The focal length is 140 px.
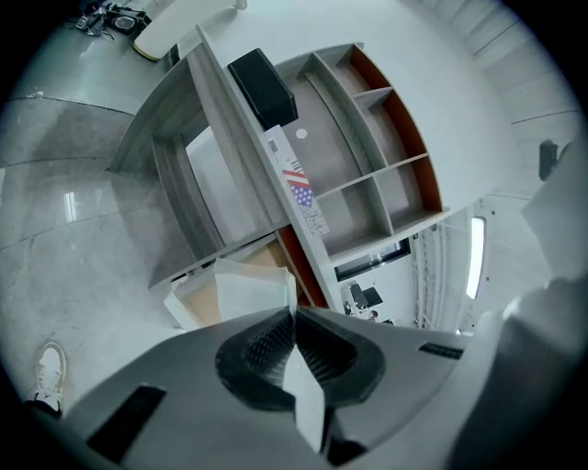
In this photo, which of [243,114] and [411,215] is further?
[411,215]

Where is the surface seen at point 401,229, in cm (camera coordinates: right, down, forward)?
(44.9, -2.8, 49.1)

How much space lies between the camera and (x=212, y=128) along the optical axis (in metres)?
0.219

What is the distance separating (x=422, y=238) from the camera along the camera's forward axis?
2.536m

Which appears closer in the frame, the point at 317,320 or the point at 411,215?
the point at 317,320

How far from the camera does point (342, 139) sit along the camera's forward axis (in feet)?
1.741

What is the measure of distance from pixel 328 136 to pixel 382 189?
0.347m

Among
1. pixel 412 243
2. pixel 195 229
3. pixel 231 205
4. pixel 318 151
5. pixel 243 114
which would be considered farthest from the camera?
pixel 412 243

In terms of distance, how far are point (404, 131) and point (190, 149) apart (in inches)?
44.82

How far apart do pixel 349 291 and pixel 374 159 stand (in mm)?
3223

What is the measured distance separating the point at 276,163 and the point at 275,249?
0.183 metres

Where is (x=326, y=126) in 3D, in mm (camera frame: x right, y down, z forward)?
(149, -505, 525)

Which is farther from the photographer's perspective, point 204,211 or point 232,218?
point 232,218

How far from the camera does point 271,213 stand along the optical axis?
0.815 ft

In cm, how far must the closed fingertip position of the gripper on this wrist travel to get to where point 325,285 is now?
12.2

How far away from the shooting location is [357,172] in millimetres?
559

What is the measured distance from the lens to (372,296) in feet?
8.872

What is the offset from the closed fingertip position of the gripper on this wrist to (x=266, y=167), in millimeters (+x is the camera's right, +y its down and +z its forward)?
(-46, -152, 73)

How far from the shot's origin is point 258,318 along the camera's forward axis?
8.5 cm

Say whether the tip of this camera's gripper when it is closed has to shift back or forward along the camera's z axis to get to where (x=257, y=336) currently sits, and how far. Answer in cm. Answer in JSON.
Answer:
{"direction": "back", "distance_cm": 4.7}

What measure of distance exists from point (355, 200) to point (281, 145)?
45.4 centimetres

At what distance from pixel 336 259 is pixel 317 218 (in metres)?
0.323

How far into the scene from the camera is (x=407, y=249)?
3033 mm

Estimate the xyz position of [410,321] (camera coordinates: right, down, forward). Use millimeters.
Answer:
(3906, 2863, 3400)

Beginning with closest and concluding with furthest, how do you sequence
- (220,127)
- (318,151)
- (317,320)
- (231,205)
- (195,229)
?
1. (317,320)
2. (220,127)
3. (195,229)
4. (318,151)
5. (231,205)

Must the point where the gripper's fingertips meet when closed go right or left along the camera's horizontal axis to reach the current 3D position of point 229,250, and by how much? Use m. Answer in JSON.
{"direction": "left", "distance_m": 0.145}

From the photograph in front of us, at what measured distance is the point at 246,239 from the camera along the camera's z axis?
0.272 m
